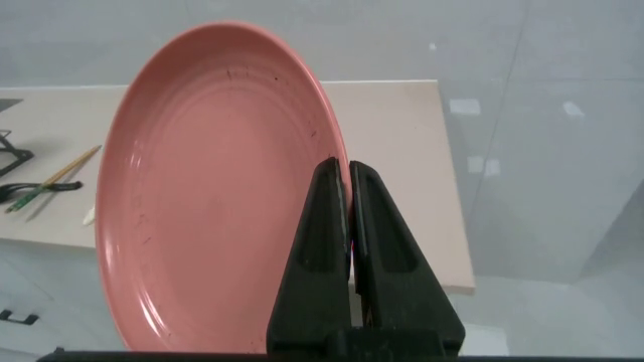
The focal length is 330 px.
distance from camera to the plate located at (x=211, y=191) = 0.205 m.
farther of the spot at pixel (x=86, y=72) and the spot at pixel (x=45, y=156) = The spot at pixel (x=86, y=72).
the spot at pixel (x=439, y=199) observed depth = 0.474 m.
the spot at pixel (x=496, y=62) distance to camera = 0.690 m.
measured depth of the spot at pixel (x=362, y=70) = 0.759 m.
depth at the spot at pixel (x=177, y=166) = 0.221 m.
the spot at pixel (x=520, y=338) depth (from camera) = 0.927 m.
true distance the spot at pixel (x=362, y=70) to the plate located at (x=211, y=191) = 0.636 m.
